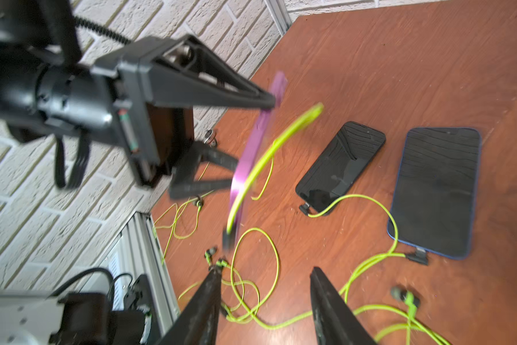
For alignment with the black phone located at (351, 150), is a rightward move of the end effector required? Answer yes or no.

Yes.

Give me the depth of the black phone located at (351, 150).

295 mm.

